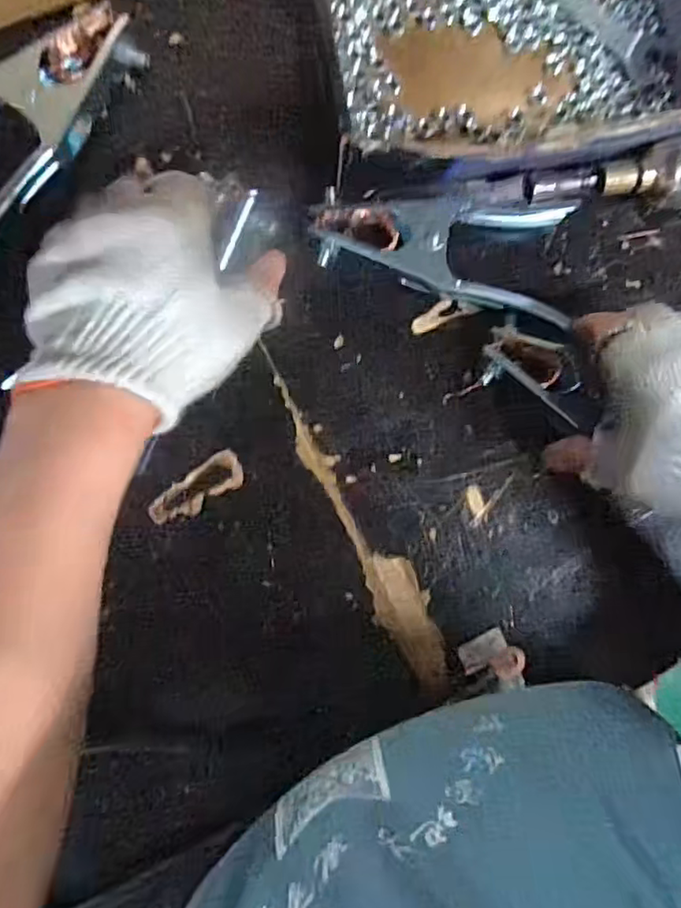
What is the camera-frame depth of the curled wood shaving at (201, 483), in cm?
35.7
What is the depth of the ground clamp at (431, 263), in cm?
36.7
